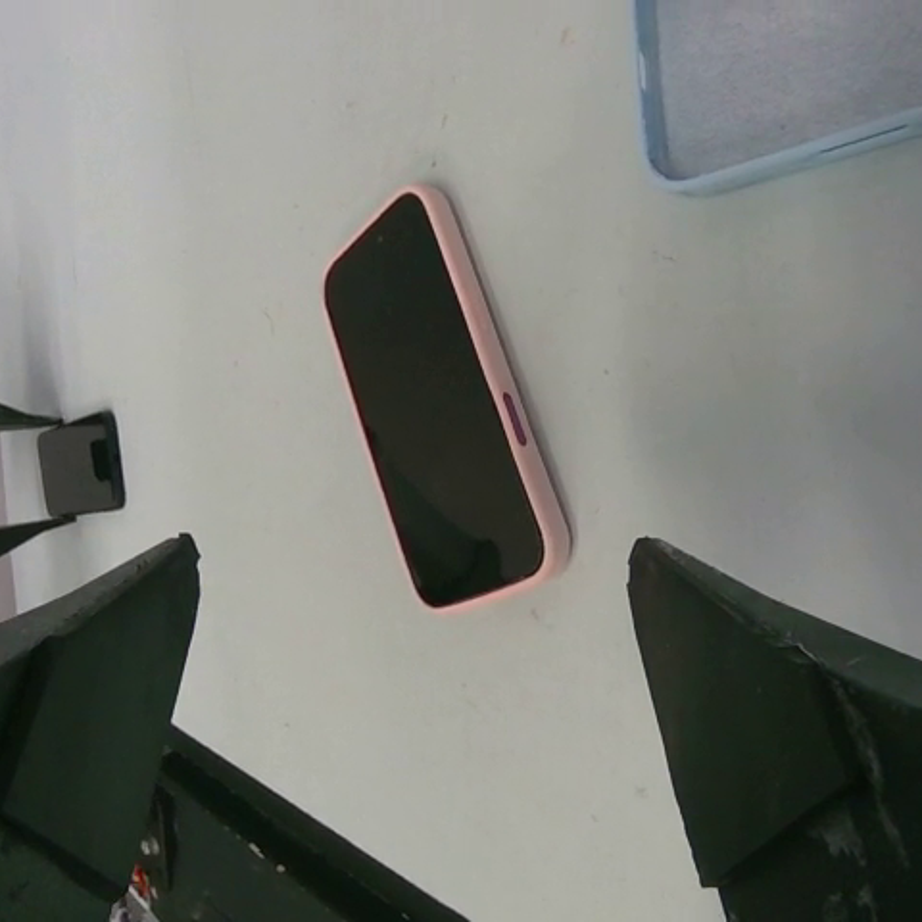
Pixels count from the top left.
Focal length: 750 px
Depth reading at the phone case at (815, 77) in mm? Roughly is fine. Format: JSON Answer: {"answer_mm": 178}
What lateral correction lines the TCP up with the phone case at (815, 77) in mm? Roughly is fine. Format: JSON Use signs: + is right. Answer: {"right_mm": 96}
